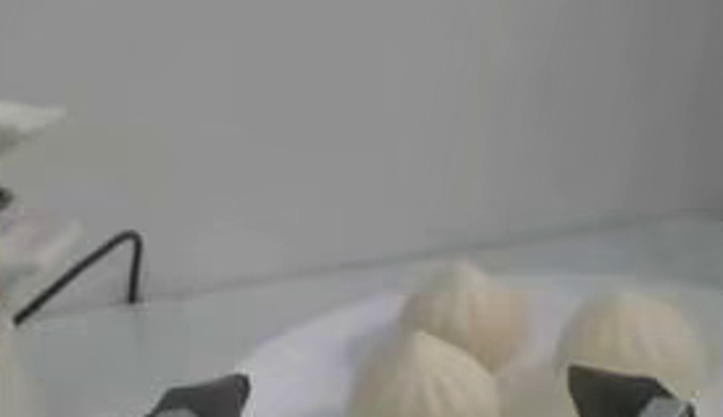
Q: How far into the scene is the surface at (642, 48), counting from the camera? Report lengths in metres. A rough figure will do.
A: 0.76 metres
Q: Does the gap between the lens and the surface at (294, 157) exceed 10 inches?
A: yes
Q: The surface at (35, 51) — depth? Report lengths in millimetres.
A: 709 millimetres
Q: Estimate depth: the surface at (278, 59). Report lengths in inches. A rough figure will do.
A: 29 inches
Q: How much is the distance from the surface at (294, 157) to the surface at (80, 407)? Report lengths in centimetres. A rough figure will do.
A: 28 centimetres
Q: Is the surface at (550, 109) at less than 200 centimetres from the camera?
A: yes
